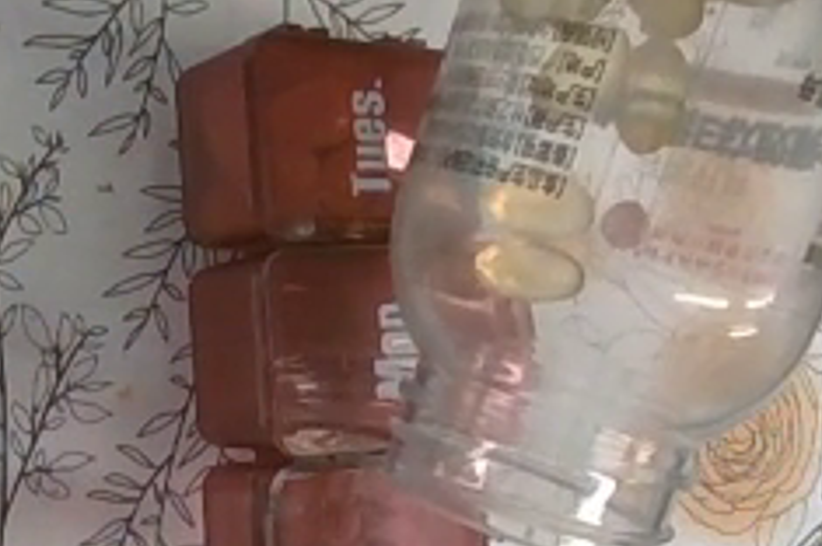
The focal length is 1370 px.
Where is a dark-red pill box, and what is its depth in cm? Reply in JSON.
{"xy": [288, 316], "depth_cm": 17.7}
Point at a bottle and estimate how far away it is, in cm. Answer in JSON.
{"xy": [683, 124], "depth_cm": 13.5}
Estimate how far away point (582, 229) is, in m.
0.138
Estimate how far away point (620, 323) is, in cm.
14.0
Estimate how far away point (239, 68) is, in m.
0.178
